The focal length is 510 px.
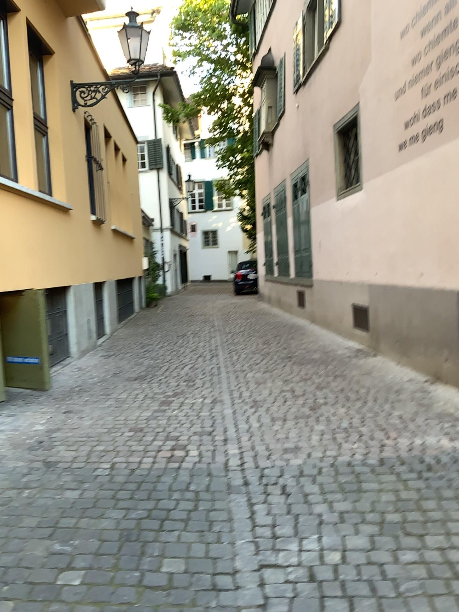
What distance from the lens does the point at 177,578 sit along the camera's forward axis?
2.15 m

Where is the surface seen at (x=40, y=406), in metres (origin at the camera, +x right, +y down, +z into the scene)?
(-1.67, 0.95, 4.55)

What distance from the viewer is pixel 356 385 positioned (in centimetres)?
488

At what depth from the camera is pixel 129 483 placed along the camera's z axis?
119 inches

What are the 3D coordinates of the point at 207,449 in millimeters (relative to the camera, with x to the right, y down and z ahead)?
(-143, 1051, 3584)

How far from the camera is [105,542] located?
93.8 inches

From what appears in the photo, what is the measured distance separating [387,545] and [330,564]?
12.1 inches

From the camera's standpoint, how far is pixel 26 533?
2457 millimetres

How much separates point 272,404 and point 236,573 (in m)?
2.39

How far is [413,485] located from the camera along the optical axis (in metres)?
2.87

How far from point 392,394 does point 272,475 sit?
184 cm

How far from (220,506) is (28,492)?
3.59 feet

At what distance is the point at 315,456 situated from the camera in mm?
3396

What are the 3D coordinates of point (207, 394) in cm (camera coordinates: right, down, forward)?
(-20, 91, 491)

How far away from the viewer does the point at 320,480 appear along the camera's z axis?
9.96 feet

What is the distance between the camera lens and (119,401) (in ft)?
15.5

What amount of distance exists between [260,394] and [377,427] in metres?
1.30
